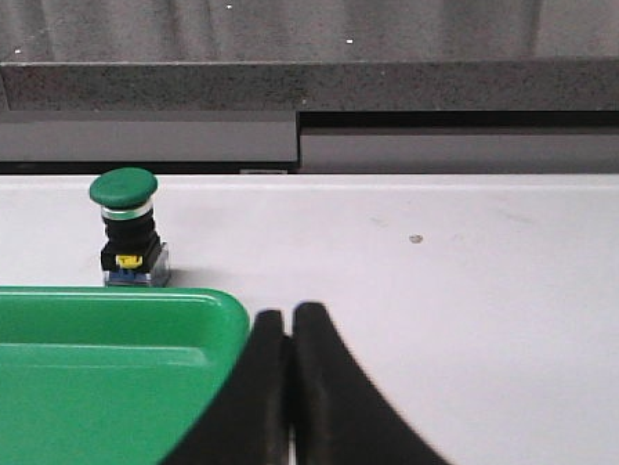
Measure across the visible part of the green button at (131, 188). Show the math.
Physical size ≈ 3.6 cm
Opposite edges: (90, 188), (155, 188)
Size in pixels = 155 − 90 = 65 px
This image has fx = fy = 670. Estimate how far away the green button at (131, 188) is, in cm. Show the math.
Depth = focal length × physical size ÷ size in pixels = 670 × 3.6 ÷ 65 = 37.1 cm
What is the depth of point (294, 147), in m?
0.546
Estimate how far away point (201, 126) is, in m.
0.543
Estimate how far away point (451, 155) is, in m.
0.536
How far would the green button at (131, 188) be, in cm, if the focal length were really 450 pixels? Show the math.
Depth = focal length × physical size ÷ size in pixels = 450 × 3.6 ÷ 65 = 24.9 cm
